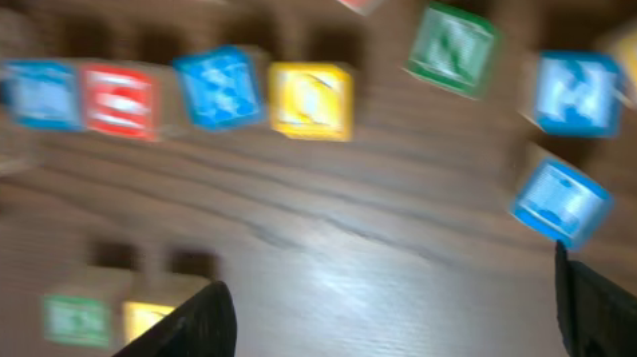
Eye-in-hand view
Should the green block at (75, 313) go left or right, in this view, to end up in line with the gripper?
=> Right.
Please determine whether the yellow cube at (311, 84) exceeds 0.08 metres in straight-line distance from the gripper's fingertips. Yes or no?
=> Yes.
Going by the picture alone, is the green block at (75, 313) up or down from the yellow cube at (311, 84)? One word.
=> Down.
